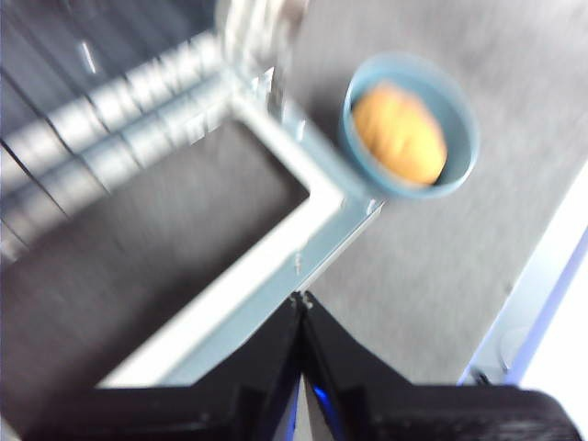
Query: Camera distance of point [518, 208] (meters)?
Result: Estimated at 0.424 m.
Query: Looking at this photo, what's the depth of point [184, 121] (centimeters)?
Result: It's roughly 29.9 cm from the lens.
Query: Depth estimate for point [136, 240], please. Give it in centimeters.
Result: Looks like 29.7 cm.
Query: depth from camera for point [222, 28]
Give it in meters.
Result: Roughly 0.280 m.
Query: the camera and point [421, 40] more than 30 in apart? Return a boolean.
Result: false
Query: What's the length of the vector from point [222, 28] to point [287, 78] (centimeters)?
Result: Around 11.6 cm.
